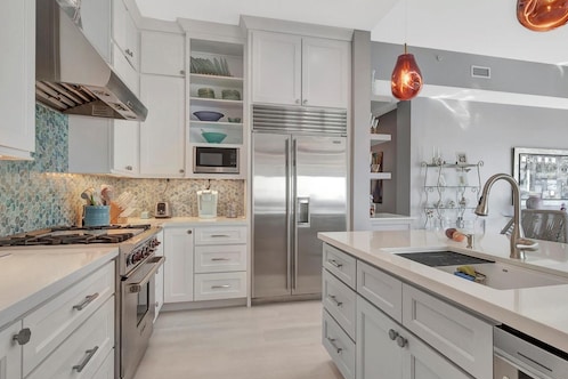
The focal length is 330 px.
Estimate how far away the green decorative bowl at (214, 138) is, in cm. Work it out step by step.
Opposite edges: (201, 135), (226, 136)
True size ≈ 27.7 cm
Size in pixels = √((226 - 201)² + (136 - 135)²) = 25 px
Distance = focal length × true size / size in pixels = 330 × 27.7 / 25 = 365.6 cm
